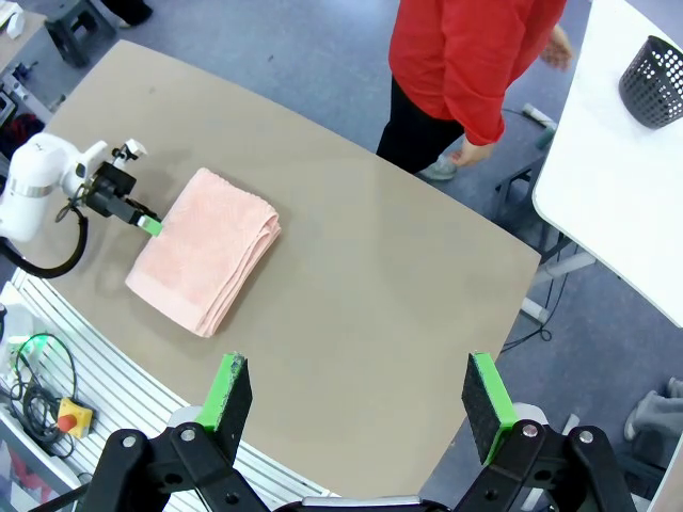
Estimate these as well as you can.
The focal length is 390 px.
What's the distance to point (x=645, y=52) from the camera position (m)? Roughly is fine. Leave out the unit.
0.68
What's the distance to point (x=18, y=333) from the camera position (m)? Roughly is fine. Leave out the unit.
0.72
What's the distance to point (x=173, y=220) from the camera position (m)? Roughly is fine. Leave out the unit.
0.64
